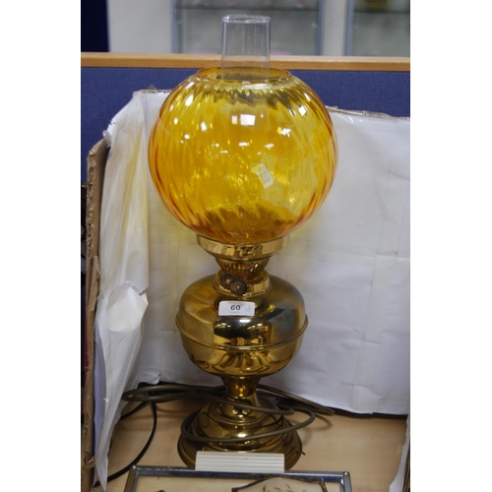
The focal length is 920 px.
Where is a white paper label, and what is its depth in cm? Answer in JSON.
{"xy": [236, 308], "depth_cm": 113.7}
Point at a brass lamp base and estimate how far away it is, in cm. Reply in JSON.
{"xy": [241, 350], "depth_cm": 114.0}
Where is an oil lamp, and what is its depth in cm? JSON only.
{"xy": [243, 219], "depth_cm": 107.0}
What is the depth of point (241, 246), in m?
1.111
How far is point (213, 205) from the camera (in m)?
1.057
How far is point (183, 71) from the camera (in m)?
1.315
